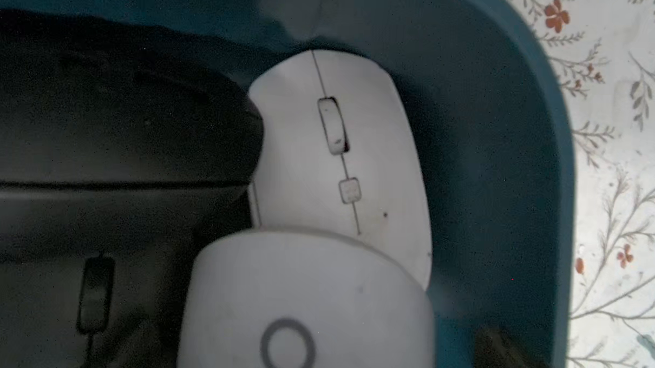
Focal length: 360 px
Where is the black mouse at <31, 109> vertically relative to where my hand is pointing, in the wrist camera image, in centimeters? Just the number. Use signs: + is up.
+6.2
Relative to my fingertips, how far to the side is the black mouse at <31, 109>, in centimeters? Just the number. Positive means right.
-5.5
